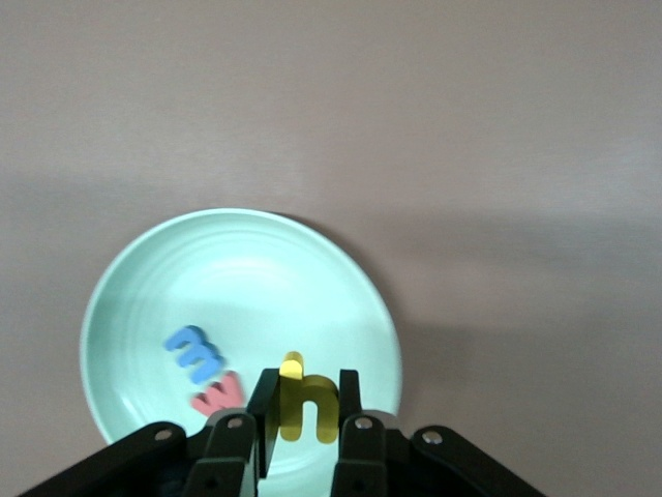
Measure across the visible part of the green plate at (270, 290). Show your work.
True size: about 18.9 cm
Opposite edges: (81, 334), (383, 302)
Size in the image = sqrt((383 - 81)^2 + (334 - 302)^2) = 304 px
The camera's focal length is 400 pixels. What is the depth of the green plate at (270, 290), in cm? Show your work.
Distance = focal length * true size / size in the image = 400 * 18.9 / 304 = 24.9 cm
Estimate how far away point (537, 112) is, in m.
0.239
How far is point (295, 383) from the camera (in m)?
0.148
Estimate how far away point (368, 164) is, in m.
0.250
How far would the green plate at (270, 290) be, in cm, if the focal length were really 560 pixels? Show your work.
Distance = focal length * true size / size in the image = 560 * 18.9 / 304 = 34.8 cm
